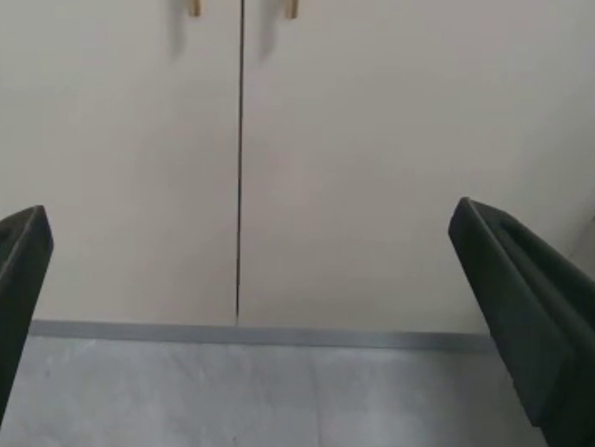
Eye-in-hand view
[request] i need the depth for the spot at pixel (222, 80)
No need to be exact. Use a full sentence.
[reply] The distance between the lens and the spot at pixel (222, 80) is 503 millimetres.
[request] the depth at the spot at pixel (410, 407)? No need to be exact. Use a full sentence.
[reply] Relative to the camera, the spot at pixel (410, 407) sits at a depth of 800 millimetres.
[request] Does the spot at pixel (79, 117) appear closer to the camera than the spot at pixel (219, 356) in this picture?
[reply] yes
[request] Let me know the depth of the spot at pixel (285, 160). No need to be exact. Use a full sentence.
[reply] Measured from the camera, the spot at pixel (285, 160) is 569 millimetres away.
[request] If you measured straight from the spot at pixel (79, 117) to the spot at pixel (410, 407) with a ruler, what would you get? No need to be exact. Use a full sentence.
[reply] Measured point to point, the spot at pixel (79, 117) and the spot at pixel (410, 407) are 601 millimetres apart.
